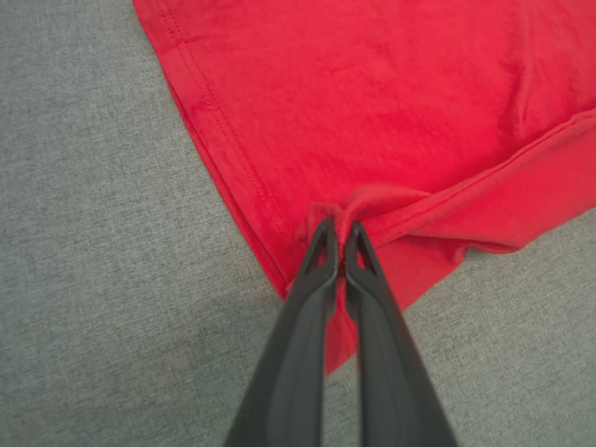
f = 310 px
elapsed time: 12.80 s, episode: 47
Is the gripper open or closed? Closed, or nearly so
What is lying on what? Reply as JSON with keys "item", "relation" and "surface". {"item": "red cloth", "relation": "on", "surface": "grey fabric surface"}
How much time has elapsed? 12.80 s
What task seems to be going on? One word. Folding
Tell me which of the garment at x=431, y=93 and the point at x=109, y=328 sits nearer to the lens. point at x=109, y=328
